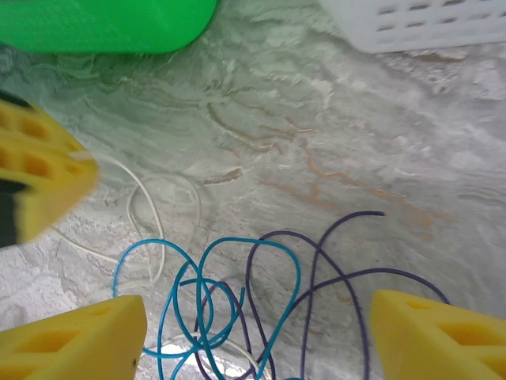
To get the green basket at (34, 25) out of the picture by the shortest sideways route, do I slide it left or right?
=> Left.
Does the right side of the frame lie nearer to the white basket at (376, 25) than the left side does?
=> Yes.
